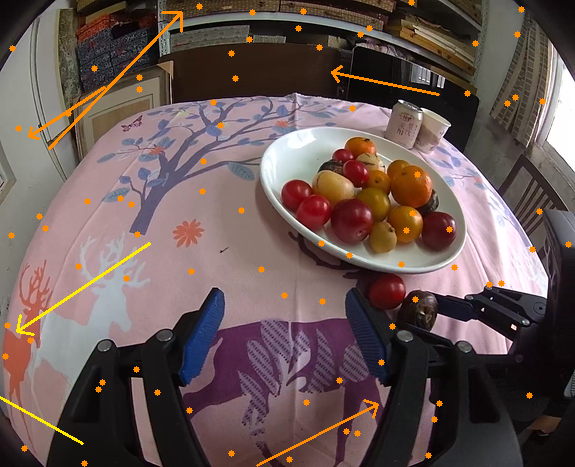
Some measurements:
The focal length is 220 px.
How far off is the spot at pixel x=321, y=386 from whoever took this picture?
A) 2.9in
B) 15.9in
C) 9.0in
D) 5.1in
D

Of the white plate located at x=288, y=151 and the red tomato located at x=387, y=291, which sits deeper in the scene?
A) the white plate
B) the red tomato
A

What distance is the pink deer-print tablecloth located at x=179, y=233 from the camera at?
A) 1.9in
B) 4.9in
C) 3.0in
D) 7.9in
D

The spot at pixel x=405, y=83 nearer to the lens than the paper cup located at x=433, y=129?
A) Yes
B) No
B

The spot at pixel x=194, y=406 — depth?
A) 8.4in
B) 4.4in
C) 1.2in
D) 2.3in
B

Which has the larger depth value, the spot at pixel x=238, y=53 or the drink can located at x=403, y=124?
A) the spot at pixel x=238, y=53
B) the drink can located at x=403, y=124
A

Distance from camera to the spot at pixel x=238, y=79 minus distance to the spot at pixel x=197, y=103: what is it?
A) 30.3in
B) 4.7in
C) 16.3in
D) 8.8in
C

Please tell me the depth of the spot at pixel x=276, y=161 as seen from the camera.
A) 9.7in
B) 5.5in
A

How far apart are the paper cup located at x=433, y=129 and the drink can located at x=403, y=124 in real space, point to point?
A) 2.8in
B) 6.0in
A

